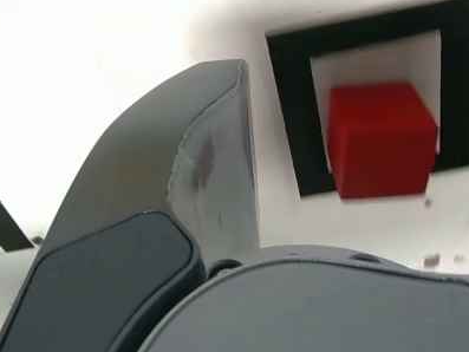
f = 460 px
[INFO] the red cube at (379, 138) real width: 5.3 centimetres
[INFO] the red cube at (379, 138) observed depth: 20.2 centimetres
